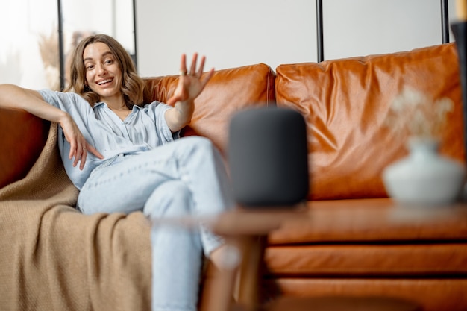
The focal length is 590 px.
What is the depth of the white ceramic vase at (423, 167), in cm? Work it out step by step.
Edge pixels: (383, 171), (464, 171)
Actual span ~ 11.9 cm
Span in the image = 464 - 383 = 81 px
Distance = focal length * actual span / span in the image = 590 * 11.9 / 81 = 86.7 cm
